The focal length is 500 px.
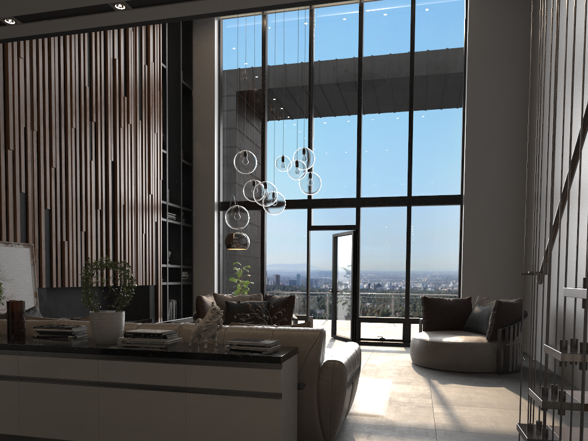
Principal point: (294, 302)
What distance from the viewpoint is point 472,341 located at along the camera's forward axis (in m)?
6.06

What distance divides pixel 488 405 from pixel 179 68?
740 centimetres

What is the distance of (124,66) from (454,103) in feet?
16.9

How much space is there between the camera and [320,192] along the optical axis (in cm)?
888

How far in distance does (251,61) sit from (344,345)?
7108 mm

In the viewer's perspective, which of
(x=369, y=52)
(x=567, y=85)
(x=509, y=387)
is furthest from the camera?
(x=369, y=52)

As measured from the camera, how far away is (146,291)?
7.47 m

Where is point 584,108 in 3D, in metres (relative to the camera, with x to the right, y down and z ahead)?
(3.03, -2.03, 5.25)

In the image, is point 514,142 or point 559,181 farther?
point 514,142

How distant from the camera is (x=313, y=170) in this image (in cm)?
889

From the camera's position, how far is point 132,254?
22.8ft

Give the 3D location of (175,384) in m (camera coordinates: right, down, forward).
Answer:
(-0.69, 0.48, 2.93)

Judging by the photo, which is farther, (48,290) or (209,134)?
(209,134)

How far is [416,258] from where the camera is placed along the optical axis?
854 cm

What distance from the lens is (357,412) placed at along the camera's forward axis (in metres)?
4.20

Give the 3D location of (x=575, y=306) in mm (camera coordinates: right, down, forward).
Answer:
(1027, 15, 1836)

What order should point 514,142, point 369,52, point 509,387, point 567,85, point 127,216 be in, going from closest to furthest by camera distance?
point 509,387, point 567,85, point 127,216, point 514,142, point 369,52

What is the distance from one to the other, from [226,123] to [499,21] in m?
4.78

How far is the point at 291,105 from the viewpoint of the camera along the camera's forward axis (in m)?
8.94

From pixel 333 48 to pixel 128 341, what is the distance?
749 cm

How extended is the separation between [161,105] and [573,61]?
22.8ft

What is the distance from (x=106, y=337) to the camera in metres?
3.16

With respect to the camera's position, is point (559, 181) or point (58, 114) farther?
point (559, 181)
